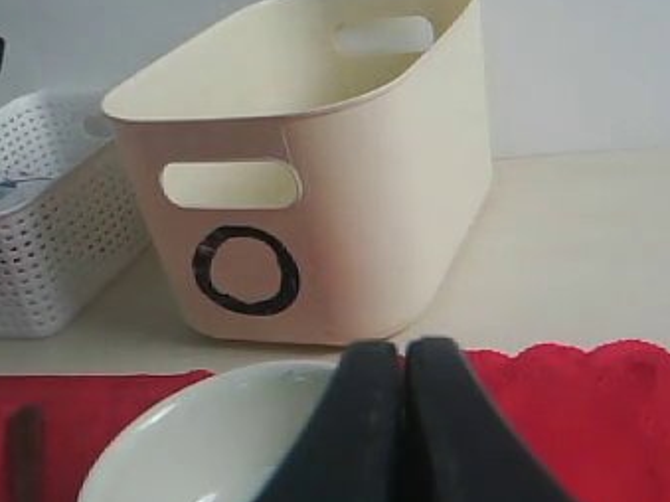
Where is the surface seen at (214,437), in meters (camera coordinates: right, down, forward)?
(-0.042, 0.065, 0.355)

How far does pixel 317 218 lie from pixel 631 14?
10.89 inches

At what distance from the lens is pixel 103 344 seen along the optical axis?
0.524 metres

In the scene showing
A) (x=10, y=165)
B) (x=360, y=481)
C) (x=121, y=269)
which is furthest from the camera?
(x=10, y=165)

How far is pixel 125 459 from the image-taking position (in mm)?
336

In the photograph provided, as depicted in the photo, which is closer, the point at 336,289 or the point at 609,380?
the point at 609,380

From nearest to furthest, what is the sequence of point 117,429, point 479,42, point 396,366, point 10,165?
point 396,366
point 117,429
point 479,42
point 10,165

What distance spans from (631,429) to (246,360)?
0.194 metres

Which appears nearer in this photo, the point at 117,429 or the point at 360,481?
the point at 360,481

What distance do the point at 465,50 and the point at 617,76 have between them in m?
0.141

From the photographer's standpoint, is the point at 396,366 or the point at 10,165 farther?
the point at 10,165

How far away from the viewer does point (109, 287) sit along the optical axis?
1.904 feet

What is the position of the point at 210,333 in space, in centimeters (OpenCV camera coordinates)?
(-6.1, 4.0, 49.1)

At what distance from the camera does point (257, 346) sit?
0.489 meters

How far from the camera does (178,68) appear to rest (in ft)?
1.779

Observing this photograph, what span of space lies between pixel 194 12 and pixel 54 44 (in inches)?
4.35

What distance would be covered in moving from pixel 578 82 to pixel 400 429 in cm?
54.5

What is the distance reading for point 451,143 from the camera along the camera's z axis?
49.4 cm

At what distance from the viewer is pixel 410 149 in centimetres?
43.2

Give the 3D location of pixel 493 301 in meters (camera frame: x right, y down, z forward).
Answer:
(0.078, 0.025, 0.485)

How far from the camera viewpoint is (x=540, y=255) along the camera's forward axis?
1.696ft

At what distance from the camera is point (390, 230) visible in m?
0.436

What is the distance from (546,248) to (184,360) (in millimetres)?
197
